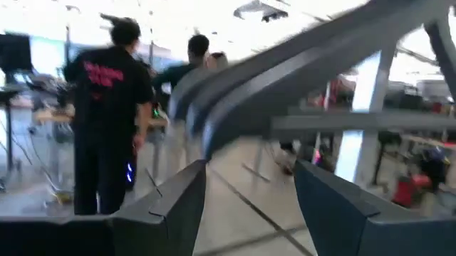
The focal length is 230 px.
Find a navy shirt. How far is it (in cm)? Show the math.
Position in the image: (110, 77)
Edge pixels: (103, 48), (116, 135)
Size in pixels = √((116 − 103)² + (135 − 48)²) = 88 px
Real size ≈ 49.0 cm
Distance = focal length × real size / size in pixels = 230 × 49.0 / 88 = 128.1 cm
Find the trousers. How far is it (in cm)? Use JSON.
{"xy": [102, 153], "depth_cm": 135.0}
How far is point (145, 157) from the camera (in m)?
3.140
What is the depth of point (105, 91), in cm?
126.8
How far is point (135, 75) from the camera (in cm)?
130.7
